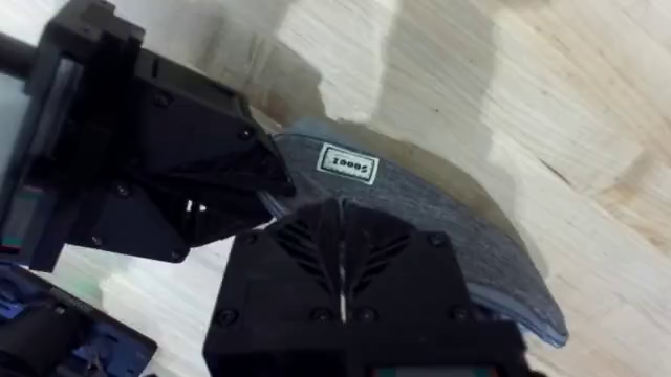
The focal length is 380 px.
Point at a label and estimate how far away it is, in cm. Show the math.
Location: (346, 162)
Edge pixels: (319, 155), (377, 172)
Span in the image = √((377 − 319)² + (172 − 155)²) = 60 px
True span ≈ 3.7 cm
Depth = focal length × true span ÷ span in the image = 380 × 3.7 ÷ 60 = 23.4 cm
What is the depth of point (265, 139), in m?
0.183
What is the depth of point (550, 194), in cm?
27.2
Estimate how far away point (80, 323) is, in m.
0.390
